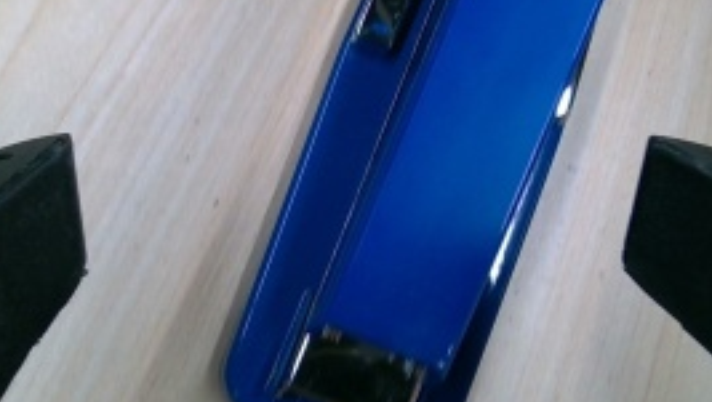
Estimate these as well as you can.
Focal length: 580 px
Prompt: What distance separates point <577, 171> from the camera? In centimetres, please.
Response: That's 14.8 cm.

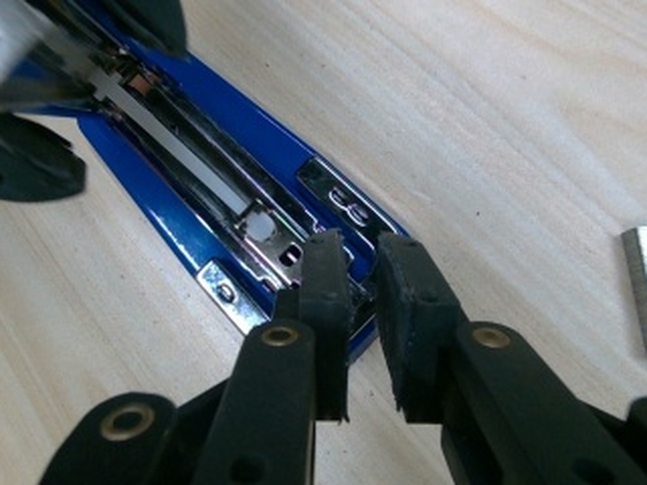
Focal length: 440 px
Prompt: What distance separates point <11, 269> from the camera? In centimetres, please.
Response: That's 16.4 cm.

